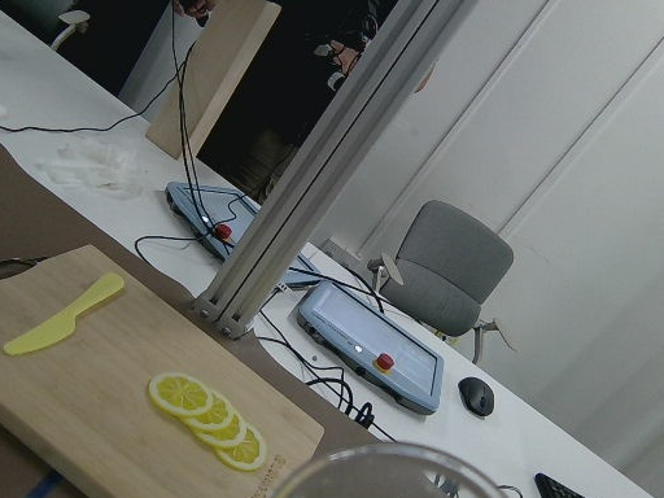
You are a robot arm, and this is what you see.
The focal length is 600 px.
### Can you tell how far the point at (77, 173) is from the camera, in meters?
1.003 metres

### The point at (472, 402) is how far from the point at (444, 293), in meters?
1.033 metres

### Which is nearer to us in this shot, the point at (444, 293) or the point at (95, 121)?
the point at (95, 121)

